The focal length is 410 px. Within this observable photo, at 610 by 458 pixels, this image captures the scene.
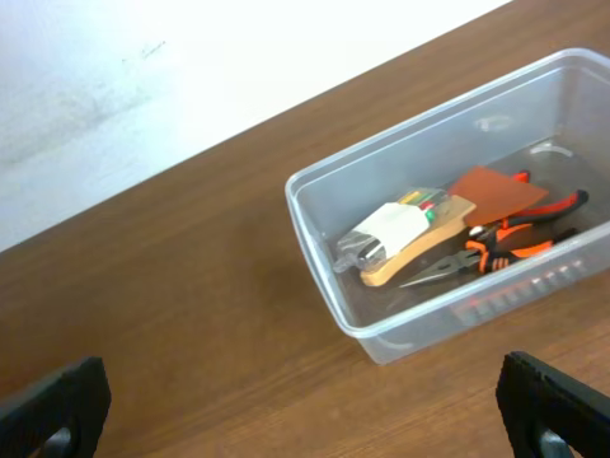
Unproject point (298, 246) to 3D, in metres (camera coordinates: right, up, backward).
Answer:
(-0.008, -0.020, -0.481)

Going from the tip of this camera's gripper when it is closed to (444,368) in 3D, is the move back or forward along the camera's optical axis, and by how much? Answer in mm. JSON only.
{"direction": "forward", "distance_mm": 254}

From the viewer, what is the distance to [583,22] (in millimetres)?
561

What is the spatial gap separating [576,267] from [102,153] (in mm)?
614

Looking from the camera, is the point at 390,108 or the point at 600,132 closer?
the point at 600,132

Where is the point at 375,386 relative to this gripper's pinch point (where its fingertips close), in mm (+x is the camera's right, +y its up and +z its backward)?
(62, -103, -263)

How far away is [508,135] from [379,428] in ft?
1.061

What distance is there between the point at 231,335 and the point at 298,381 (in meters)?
0.093

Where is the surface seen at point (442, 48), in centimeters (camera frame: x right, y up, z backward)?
(21.0, 27.4, -62.6)

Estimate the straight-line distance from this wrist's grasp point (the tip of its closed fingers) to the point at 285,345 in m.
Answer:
0.326

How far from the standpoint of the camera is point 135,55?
540 millimetres

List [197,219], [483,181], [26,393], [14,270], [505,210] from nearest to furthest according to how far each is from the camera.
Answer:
[26,393] → [505,210] → [483,181] → [197,219] → [14,270]

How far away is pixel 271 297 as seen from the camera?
1.478 ft

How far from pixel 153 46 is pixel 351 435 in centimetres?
51.4

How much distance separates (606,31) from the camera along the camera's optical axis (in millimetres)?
536

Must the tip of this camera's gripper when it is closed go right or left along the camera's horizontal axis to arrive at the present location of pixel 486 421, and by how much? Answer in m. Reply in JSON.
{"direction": "right", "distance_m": 0.141}

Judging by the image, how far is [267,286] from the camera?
0.461m

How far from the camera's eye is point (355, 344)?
15.28 inches

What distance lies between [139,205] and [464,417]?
20.56 inches

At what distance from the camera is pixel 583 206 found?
396mm

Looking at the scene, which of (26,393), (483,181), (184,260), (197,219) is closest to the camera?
(26,393)

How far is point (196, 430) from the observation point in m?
0.385

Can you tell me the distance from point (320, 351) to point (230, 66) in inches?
16.37

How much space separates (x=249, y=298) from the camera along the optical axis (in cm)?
45.9

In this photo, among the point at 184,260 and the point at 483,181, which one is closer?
the point at 483,181

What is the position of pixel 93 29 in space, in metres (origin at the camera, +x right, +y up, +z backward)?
(-0.262, 0.246, -0.507)
